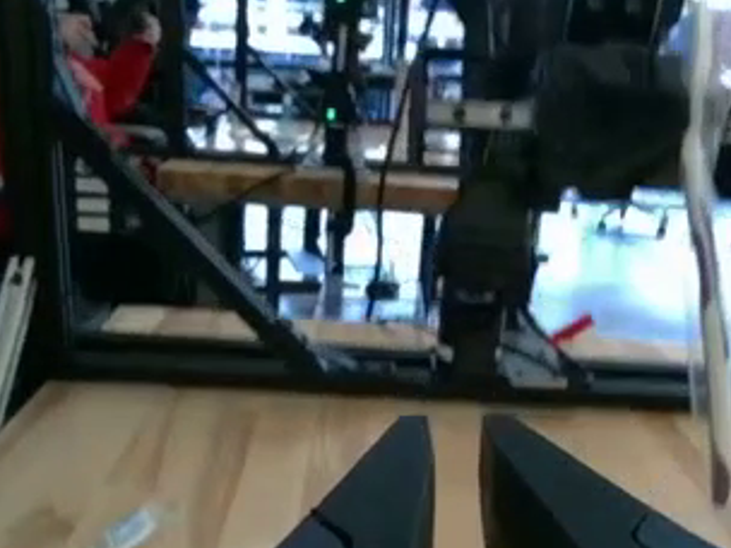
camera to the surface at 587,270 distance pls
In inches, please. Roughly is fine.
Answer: about 148in
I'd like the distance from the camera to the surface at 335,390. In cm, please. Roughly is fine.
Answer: about 66cm
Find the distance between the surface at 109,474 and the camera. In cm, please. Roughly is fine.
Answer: about 53cm
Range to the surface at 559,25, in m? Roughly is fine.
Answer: about 0.35m
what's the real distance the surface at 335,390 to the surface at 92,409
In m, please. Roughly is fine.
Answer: about 0.19m
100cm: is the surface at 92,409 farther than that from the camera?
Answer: no
